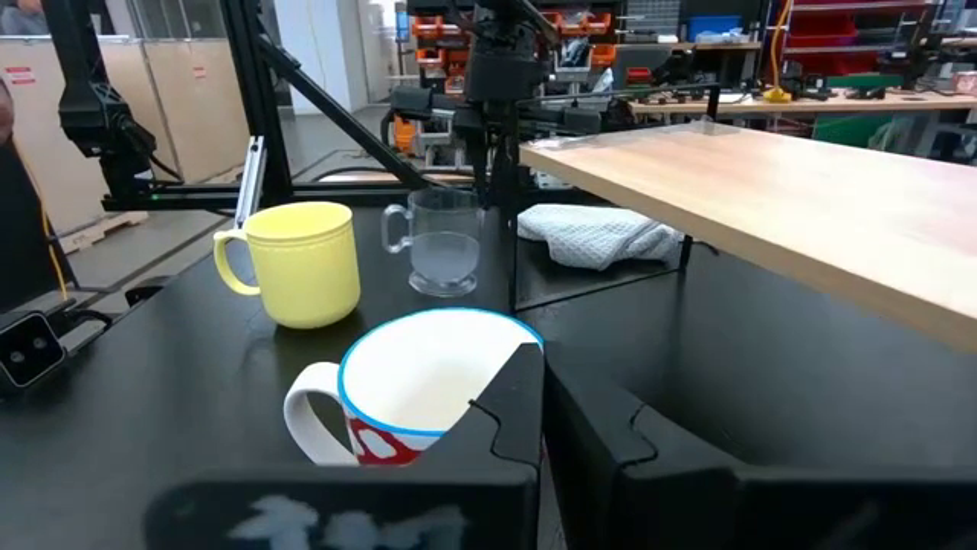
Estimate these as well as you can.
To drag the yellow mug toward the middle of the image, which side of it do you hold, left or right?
right
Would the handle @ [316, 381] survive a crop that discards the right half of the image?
yes
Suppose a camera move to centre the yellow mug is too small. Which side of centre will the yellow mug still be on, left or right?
left
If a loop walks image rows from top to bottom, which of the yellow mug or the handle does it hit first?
the yellow mug
